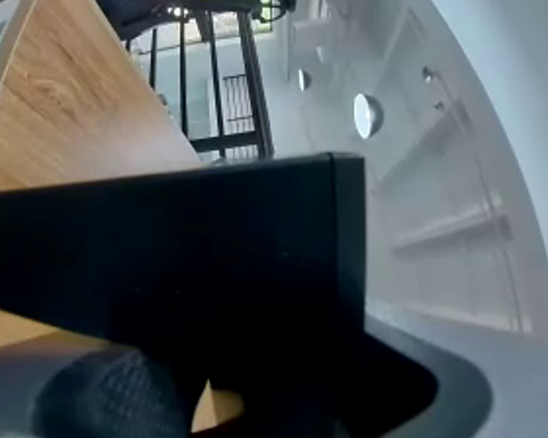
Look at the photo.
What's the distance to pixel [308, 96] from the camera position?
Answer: Approximately 6.88 meters
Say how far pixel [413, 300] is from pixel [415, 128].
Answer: Approximately 3.55 meters
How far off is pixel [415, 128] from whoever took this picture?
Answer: Approximately 4.48 meters
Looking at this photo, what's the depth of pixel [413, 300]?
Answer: Approximately 6.00 meters
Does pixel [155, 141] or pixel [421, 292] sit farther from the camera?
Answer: Pixel [421, 292]
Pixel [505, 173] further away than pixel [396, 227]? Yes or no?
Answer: No
